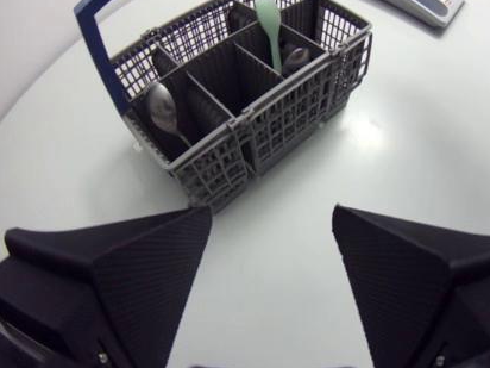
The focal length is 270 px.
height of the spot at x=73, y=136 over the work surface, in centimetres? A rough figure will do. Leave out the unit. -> 0
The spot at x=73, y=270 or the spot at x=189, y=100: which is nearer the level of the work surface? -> spot at x=189, y=100
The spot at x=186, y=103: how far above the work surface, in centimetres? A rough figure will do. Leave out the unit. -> 8
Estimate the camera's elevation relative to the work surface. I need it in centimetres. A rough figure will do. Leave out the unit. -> 26
